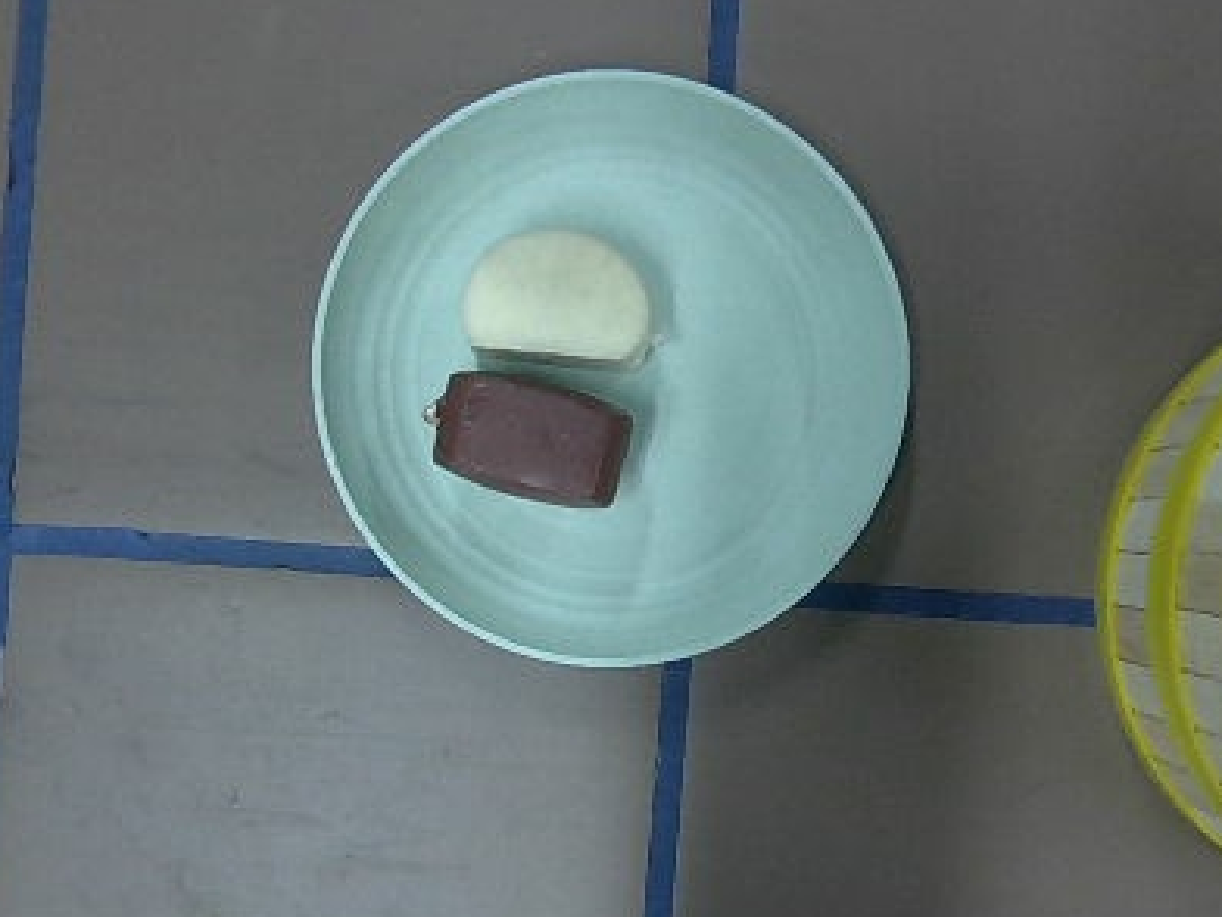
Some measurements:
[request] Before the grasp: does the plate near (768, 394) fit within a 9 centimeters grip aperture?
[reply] No
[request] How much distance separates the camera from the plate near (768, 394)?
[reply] 509 millimeters
